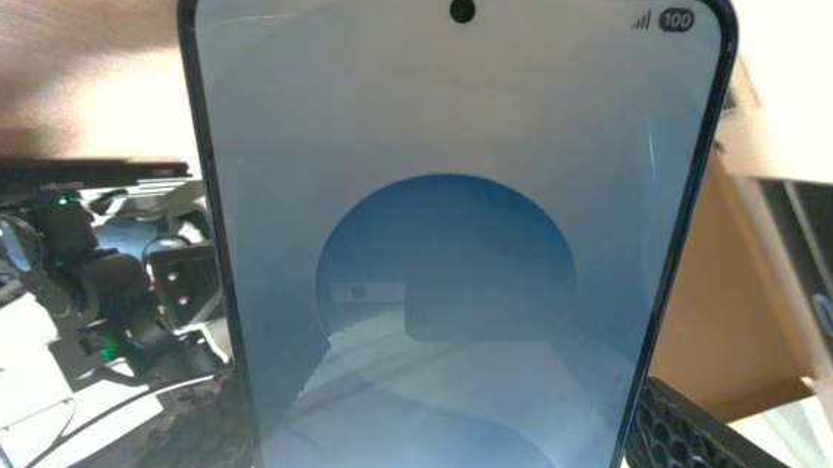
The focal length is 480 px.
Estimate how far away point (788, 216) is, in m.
0.801
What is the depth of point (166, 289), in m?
0.376
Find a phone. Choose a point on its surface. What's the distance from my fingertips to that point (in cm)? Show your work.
Where the fingertips would meet: pixel (445, 401), depth ≈ 9.5 cm
Phone: pixel (457, 115), depth ≈ 6.8 cm
Forward = object depth - fingertip depth = 6.8 - 9.5 = -2.7 cm
Right of the fingertips ≈ 0.2 cm
Down from the fingertips ≈ -5.0 cm
Total distance = sqrt(forward^2 + right^2 + down^2) = sqrt((-2.7)^2 + 0.2^2 + (-5.0)^2) = 5.7 cm
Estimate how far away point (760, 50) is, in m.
0.578
